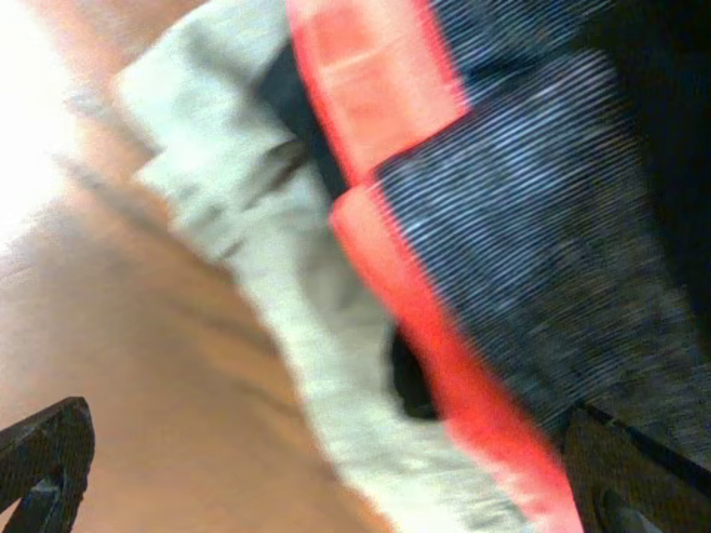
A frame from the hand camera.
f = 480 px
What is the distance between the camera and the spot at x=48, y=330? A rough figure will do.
196mm
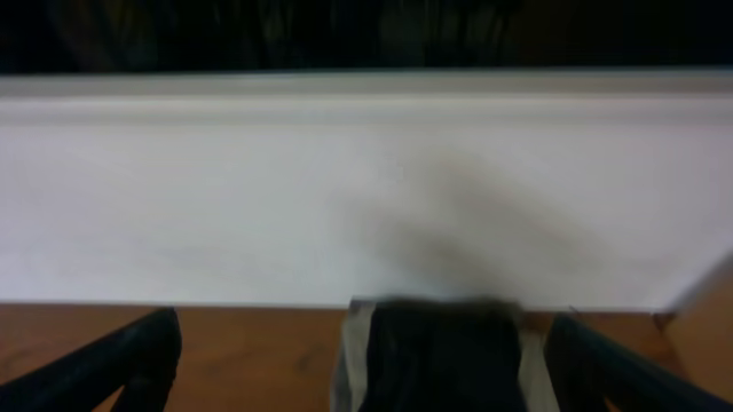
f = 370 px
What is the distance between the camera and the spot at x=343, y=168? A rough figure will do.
401mm
